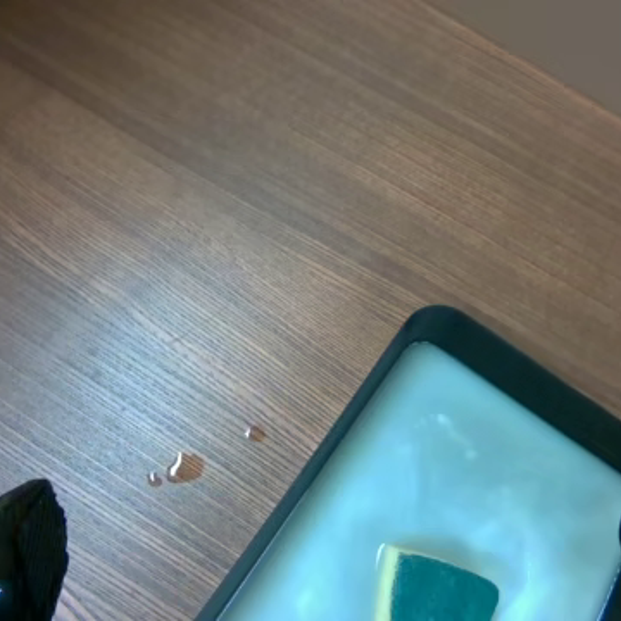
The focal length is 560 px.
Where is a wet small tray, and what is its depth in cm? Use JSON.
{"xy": [471, 466], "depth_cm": 32.5}
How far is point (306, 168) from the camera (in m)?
0.401
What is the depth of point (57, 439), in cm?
30.1
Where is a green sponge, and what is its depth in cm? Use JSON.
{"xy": [430, 589], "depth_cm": 26.9}
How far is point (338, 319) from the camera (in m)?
0.355
